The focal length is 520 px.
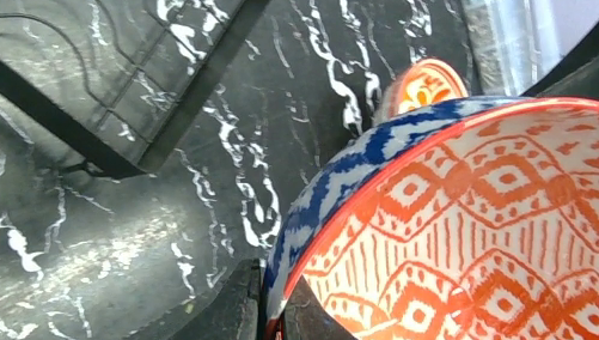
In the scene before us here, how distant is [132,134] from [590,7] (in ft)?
2.051

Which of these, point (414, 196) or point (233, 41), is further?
point (233, 41)

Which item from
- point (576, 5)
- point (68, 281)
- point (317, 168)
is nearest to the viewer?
point (68, 281)

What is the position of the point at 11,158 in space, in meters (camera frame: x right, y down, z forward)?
(-0.175, -0.007, 0.307)

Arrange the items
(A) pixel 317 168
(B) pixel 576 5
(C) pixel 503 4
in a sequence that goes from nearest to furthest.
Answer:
1. (A) pixel 317 168
2. (C) pixel 503 4
3. (B) pixel 576 5

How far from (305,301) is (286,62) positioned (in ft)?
1.206

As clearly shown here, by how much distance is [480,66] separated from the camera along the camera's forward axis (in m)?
0.655

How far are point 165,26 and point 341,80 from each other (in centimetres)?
18.1

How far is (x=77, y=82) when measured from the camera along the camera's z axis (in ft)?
1.105

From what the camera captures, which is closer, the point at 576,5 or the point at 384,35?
the point at 384,35

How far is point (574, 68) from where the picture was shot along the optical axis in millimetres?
220

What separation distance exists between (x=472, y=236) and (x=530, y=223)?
0.018 metres

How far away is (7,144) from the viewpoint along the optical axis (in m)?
0.306

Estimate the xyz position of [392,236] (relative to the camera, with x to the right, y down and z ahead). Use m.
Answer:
(0.031, 0.022, 0.171)

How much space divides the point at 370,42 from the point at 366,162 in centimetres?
44.0

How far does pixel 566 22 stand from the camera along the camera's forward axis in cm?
72.2

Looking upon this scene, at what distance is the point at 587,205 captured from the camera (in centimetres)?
15.1

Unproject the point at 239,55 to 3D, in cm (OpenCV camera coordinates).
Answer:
(-4.9, -9.1, 42.4)

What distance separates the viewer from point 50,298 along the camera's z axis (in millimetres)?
315

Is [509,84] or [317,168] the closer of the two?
[317,168]

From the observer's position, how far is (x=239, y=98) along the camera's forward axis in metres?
0.421

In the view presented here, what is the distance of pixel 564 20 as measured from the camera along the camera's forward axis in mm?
722

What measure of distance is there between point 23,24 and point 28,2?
1.4 centimetres
